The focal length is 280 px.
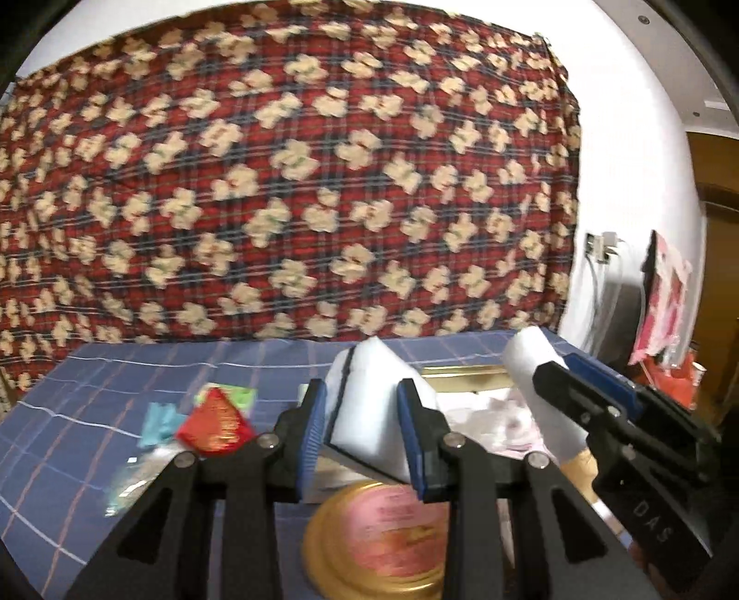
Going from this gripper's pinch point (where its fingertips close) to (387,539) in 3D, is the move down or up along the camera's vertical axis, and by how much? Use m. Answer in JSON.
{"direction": "down", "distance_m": 0.101}

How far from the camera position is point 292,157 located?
0.400 metres

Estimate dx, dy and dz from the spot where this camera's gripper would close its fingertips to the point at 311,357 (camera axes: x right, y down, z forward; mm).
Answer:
(-84, 37, 339)

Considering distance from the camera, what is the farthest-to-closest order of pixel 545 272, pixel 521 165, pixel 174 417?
pixel 545 272, pixel 521 165, pixel 174 417

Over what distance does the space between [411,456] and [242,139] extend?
0.491 meters

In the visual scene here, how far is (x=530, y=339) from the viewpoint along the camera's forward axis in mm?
135

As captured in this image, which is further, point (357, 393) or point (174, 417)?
point (174, 417)

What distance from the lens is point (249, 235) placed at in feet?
1.406

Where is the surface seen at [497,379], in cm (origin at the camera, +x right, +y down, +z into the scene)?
(19.8, 9.2, 37.0)

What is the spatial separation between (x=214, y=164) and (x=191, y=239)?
131 millimetres

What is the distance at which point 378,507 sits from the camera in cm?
15.6

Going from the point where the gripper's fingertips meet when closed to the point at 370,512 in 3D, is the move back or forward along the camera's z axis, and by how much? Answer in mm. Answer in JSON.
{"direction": "forward", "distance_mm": 21}

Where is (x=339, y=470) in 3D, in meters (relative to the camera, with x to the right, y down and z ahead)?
(-0.016, 0.117, 0.190)

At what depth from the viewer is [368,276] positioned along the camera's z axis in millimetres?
521

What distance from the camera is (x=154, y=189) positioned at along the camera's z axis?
1.152 feet

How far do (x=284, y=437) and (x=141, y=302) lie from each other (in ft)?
1.699

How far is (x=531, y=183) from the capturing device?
1.752 feet

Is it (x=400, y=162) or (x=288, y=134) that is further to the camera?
(x=400, y=162)

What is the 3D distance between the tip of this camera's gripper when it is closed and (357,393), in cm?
2.3

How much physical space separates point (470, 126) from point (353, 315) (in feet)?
1.564

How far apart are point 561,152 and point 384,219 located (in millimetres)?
546

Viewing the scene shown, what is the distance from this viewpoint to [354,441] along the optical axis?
0.096 m

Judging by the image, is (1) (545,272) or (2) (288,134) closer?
(2) (288,134)

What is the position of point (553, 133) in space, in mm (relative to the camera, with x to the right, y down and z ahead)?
(507, -484, 500)

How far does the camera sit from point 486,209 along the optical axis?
0.538 meters

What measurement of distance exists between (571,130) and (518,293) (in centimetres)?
50.2

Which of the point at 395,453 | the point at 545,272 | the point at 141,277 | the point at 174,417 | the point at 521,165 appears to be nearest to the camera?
the point at 395,453
